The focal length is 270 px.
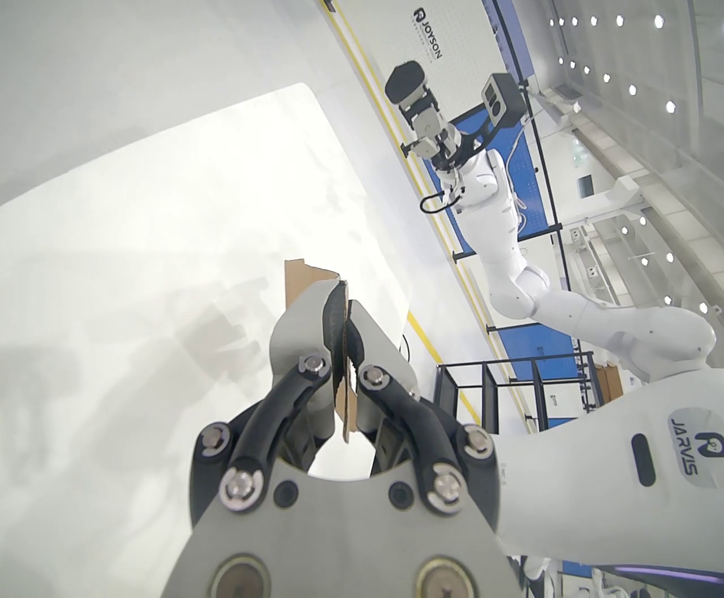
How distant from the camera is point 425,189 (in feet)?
10.315

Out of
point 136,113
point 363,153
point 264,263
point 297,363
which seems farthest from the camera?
point 363,153

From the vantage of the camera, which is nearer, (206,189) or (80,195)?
(80,195)

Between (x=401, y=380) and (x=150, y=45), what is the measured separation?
1.474 metres

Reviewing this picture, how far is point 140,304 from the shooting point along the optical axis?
25.2cm

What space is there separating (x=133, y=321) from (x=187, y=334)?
5.1 cm

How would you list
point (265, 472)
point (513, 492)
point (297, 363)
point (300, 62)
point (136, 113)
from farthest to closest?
1. point (300, 62)
2. point (136, 113)
3. point (513, 492)
4. point (297, 363)
5. point (265, 472)

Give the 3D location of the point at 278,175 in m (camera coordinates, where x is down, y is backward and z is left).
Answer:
(-0.211, -0.443, 0.113)

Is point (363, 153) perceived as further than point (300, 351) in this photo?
Yes

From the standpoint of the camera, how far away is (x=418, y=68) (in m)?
0.364

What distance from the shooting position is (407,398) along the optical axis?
82mm

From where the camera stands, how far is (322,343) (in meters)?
0.101

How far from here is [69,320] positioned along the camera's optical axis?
0.206 meters

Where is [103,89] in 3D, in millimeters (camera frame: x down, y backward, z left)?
(-668, -765, 761)

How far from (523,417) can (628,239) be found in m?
3.548

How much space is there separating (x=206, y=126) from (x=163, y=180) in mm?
115

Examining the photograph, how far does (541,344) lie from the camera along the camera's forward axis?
361.8 centimetres

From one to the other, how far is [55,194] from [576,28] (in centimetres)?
685.3

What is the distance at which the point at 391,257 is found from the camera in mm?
747

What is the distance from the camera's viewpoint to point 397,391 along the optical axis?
0.083 metres

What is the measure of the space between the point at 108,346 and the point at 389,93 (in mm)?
474

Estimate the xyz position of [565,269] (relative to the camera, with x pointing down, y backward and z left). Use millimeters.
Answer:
(-412, -3206, -2686)

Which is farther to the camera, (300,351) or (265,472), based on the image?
(300,351)
